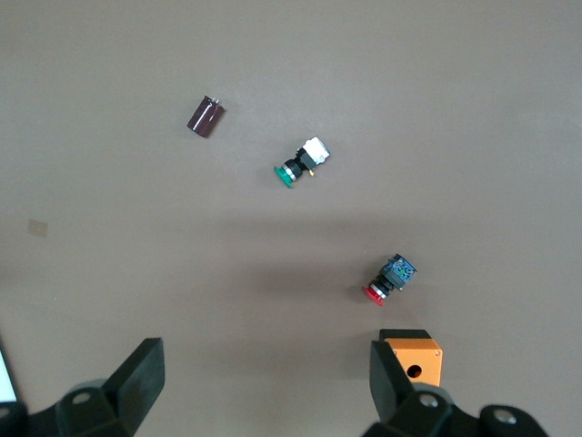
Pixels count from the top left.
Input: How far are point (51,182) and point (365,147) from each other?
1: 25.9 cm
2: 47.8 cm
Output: 2
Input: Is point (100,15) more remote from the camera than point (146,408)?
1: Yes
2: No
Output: 1
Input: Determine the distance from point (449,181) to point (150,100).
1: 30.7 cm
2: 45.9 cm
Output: 2
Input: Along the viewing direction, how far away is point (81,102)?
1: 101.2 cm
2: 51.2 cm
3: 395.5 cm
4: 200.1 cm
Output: 2
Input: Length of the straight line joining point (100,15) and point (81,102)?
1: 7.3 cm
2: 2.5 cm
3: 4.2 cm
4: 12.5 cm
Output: 4
